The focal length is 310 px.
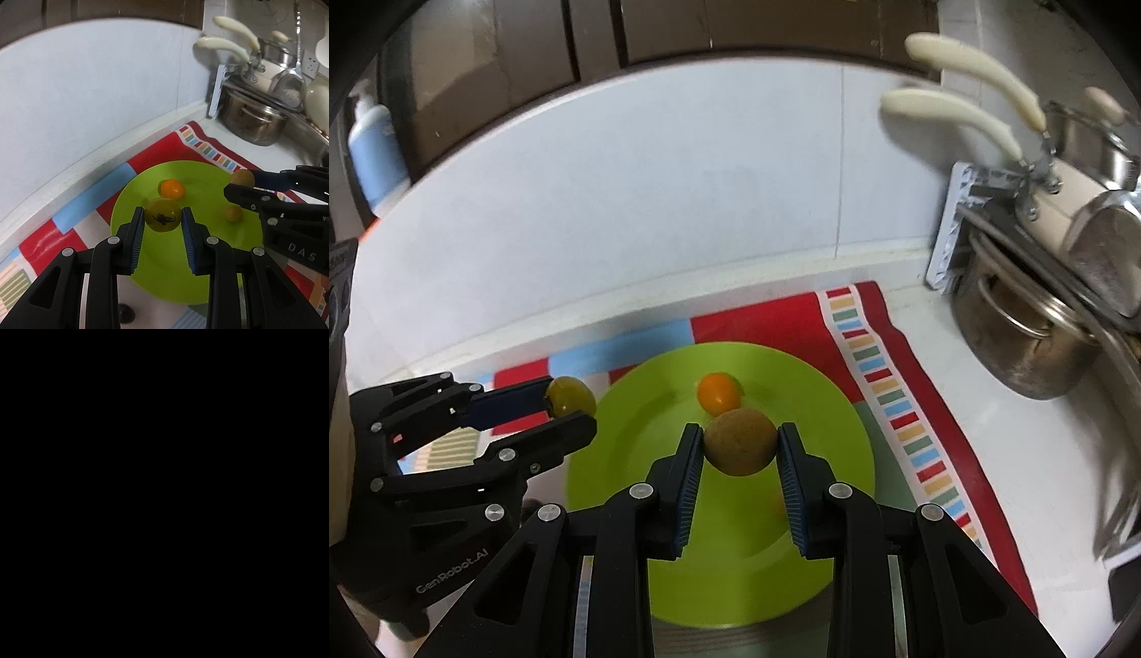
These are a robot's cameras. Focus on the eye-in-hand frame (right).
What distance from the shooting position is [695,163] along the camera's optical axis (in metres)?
0.212

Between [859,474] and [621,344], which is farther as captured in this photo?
[621,344]

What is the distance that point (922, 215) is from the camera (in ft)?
0.933

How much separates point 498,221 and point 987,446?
459 millimetres

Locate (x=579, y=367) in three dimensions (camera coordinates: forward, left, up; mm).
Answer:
(283, 161, -19)

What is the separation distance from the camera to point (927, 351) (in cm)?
26.9

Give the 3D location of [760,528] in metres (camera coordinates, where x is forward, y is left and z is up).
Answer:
(0.178, -0.014, -0.117)

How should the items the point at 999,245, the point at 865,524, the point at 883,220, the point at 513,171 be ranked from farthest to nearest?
the point at 883,220, the point at 999,245, the point at 513,171, the point at 865,524

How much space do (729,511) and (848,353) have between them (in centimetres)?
17.2

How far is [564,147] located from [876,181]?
10.84 inches

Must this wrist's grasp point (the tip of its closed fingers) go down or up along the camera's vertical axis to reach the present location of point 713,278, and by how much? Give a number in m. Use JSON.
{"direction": "up", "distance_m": 0.102}

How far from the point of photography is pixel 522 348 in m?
0.275

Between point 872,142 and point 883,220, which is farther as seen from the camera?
point 883,220

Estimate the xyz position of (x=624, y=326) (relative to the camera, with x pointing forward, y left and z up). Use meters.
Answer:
(0.289, 0.112, 0.021)

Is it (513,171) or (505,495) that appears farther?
(513,171)

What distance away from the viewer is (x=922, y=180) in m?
0.251

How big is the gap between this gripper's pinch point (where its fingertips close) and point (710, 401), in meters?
0.101

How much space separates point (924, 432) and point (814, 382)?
0.334 feet

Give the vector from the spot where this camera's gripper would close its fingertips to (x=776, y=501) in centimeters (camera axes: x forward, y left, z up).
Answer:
(6.1, -2.3, -6.6)

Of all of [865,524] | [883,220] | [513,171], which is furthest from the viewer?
[883,220]

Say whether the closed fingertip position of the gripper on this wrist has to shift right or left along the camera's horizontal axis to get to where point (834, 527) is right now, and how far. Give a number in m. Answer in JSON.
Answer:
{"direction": "right", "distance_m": 0.023}

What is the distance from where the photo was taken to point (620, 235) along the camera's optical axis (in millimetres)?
241

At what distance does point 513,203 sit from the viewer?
188mm

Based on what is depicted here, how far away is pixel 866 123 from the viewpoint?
0.672 ft

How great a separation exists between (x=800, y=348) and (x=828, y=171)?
0.164 m

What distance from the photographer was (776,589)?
14.1 centimetres

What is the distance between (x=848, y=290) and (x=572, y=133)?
0.290 m
